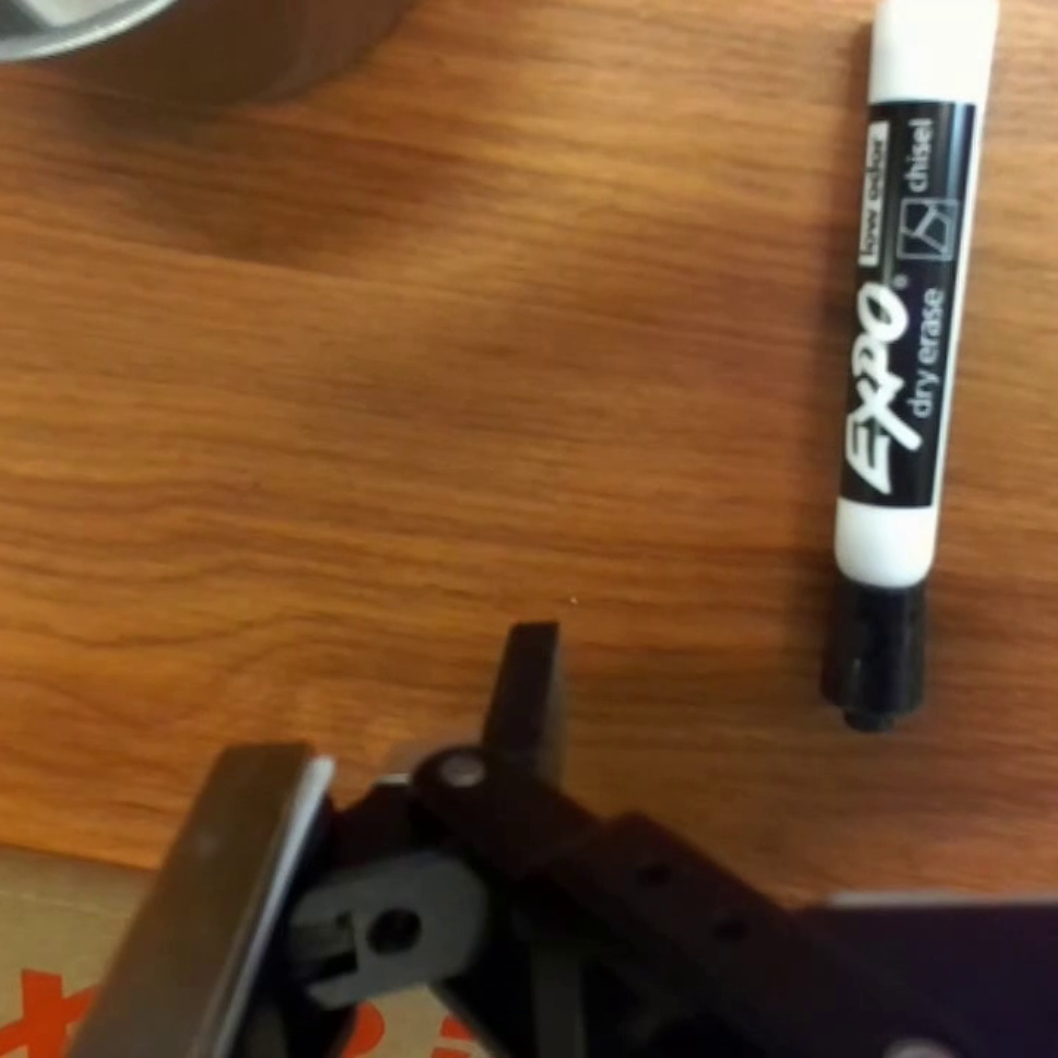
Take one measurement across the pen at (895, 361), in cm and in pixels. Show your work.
True size ≈ 1.7 cm
Endpoints: (850, 356), (952, 368)
Size in pixels = √((952 - 850)² + (368 - 356)²) = 103 px
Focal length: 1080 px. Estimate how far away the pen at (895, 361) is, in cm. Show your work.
Depth = focal length · true size / size in pixels = 1080 · 1.7 / 103 = 17.8 cm
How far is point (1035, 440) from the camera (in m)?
0.197
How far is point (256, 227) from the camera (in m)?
0.193
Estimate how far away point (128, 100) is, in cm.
18.9
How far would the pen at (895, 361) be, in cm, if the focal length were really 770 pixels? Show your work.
Depth = focal length · true size / size in pixels = 770 · 1.7 / 103 = 12.7 cm
